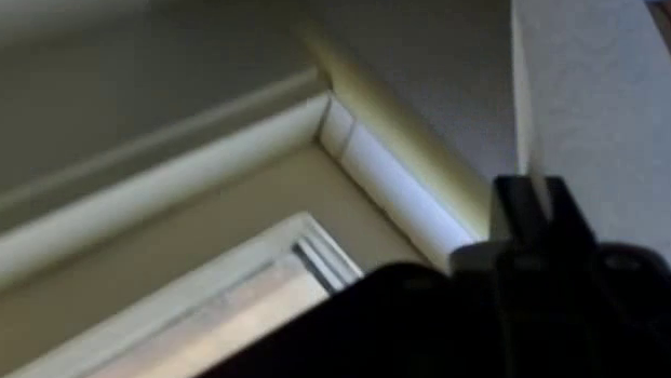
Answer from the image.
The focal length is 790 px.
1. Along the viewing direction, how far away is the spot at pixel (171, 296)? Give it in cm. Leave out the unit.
42.1
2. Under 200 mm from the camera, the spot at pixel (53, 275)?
no
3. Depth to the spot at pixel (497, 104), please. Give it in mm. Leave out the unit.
484
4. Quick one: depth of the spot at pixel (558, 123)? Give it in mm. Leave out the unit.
160
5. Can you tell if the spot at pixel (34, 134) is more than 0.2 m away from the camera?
yes
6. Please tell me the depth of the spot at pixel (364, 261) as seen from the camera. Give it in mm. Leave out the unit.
469
